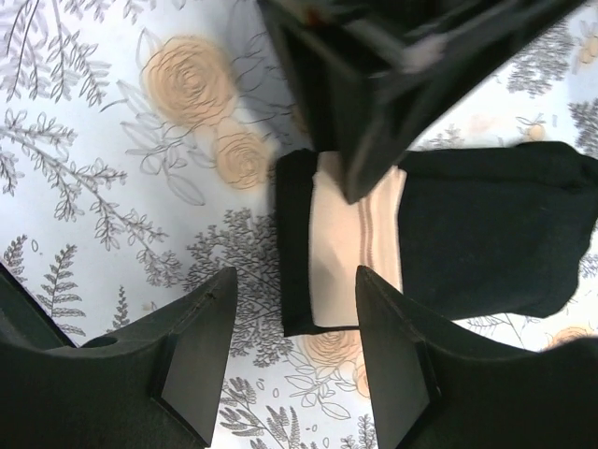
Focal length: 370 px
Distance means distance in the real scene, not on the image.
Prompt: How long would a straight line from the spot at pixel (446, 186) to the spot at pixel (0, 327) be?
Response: 22.1 cm.

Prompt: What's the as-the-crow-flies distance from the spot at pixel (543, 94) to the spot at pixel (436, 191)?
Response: 9.5 cm.

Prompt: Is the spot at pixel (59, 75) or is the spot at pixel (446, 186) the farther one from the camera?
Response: The spot at pixel (446, 186).

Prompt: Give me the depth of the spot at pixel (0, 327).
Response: 16.4 cm.

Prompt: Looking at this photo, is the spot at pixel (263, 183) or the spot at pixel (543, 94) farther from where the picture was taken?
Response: The spot at pixel (543, 94).

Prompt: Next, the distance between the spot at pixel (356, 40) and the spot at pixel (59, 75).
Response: 13.1 cm.

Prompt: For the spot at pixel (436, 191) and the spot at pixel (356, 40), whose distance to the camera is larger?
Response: The spot at pixel (436, 191).

